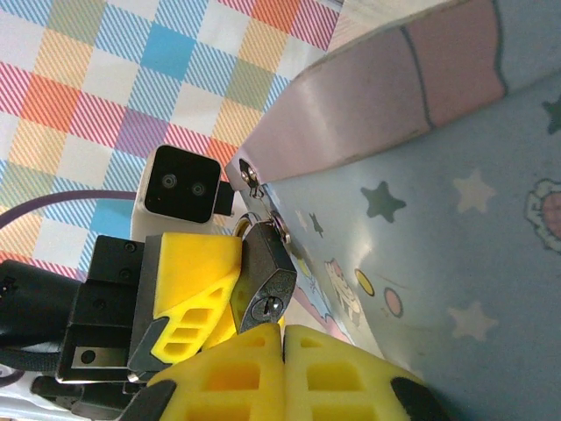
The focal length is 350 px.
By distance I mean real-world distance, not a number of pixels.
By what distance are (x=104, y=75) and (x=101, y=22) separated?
9.9 cm

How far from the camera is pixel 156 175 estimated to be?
199 millimetres

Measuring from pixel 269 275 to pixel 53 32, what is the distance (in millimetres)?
763

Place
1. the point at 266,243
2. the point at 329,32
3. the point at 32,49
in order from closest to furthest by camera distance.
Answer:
the point at 266,243 → the point at 32,49 → the point at 329,32

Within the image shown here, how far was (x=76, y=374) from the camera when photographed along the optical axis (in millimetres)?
150

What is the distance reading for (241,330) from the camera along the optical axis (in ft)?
0.395

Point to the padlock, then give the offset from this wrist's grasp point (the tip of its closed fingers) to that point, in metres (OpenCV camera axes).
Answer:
[265, 282], offset (-0.005, -0.012, 0.020)

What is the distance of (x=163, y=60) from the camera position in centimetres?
68.6

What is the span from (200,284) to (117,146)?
658mm

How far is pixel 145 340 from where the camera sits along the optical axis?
0.128m

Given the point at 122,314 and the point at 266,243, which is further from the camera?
the point at 122,314

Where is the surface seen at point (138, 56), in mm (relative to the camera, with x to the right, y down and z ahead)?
(-273, -307, 676)

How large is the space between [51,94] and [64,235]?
0.276 meters

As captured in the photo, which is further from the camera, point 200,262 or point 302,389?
point 200,262

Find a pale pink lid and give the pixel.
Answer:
[394,97]

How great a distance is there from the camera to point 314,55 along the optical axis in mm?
745

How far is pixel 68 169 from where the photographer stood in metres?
0.678

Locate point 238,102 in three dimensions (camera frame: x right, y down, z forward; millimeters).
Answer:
(-79, -231, 726)

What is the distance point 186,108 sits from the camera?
706 millimetres
